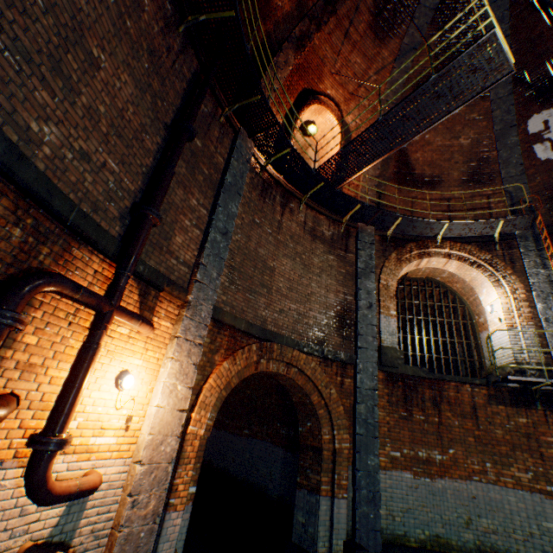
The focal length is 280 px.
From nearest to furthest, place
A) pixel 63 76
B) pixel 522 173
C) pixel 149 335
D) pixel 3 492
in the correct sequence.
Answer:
pixel 3 492 < pixel 63 76 < pixel 149 335 < pixel 522 173

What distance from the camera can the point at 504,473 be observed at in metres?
7.14

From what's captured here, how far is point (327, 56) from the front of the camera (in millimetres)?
9961

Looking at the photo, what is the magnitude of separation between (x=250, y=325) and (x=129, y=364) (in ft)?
9.58

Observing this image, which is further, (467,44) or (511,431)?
(467,44)

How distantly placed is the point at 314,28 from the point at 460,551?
603 inches

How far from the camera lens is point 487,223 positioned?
9.45 m

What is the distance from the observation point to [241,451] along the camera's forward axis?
1059cm

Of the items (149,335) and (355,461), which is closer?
(149,335)

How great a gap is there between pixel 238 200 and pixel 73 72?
4.05 metres

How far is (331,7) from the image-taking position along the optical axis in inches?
359

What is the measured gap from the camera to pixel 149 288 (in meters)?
4.66

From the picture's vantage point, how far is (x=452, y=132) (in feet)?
36.8

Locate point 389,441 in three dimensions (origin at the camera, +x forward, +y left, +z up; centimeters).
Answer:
(756, -308, -450)

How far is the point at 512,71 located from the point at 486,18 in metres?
7.13

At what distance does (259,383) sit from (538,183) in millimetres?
12373

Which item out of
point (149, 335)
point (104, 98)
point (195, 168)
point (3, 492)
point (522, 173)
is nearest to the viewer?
point (3, 492)

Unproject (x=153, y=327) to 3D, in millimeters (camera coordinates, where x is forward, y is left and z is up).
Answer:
(4250, 1893, -790)

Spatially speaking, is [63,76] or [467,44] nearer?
[63,76]

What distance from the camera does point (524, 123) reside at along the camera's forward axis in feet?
33.6

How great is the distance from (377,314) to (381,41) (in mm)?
10178

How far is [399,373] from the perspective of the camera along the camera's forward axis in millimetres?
8375

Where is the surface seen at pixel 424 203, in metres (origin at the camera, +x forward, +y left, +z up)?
(11.16, -5.98, 2.95)
